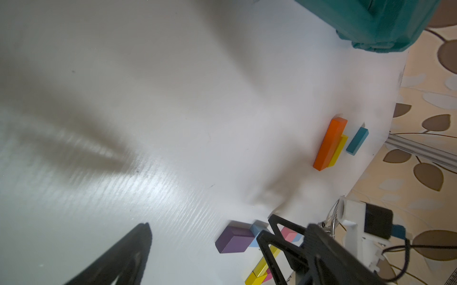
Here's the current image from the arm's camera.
How far does the camera sit from the purple block at (235, 239)? 208 millimetres
What side-to-side motion aligns the claw with the light blue block at (360, 135)? right by 304 millimetres
To aim straight at the purple block at (235, 239), how far up or down in the gripper frame should the gripper travel? down by 112 millimetres
Estimate the left/right move needed to align the gripper with the purple block at (235, 239). right by 10 millimetres
Lateral shift needed to align the end effector with the orange block at (330, 141)? right by 172 millimetres
